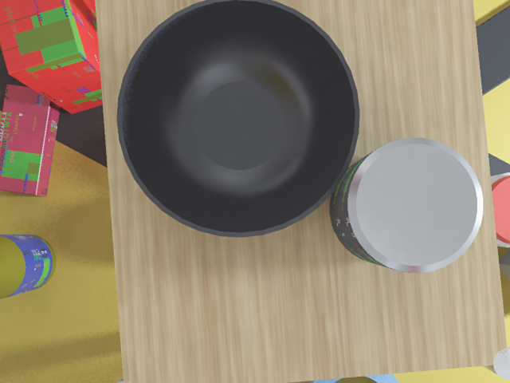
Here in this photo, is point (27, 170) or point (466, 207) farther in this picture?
point (27, 170)

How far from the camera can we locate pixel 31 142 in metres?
0.823

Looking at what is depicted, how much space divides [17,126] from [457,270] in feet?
1.657

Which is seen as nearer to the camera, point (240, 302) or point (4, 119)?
point (240, 302)

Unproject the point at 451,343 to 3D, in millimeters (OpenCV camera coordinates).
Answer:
(133, 103, 525)

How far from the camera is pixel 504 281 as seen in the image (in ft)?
2.821

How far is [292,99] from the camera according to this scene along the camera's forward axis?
0.527 meters

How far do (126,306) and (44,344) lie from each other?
1.219 ft

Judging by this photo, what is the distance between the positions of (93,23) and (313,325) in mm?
427

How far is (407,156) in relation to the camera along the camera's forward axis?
42.1 cm

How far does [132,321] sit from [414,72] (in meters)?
0.257

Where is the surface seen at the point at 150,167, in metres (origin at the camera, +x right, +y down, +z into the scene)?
(-0.067, -0.016, 0.500)

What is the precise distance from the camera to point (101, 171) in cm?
86.5

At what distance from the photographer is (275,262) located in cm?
52.8

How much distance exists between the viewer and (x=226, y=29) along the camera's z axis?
0.510m

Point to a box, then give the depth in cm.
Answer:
(27,140), 82.3 cm

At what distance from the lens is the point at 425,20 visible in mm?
536

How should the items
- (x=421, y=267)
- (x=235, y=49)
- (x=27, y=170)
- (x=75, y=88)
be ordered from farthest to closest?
(x=27, y=170)
(x=75, y=88)
(x=235, y=49)
(x=421, y=267)
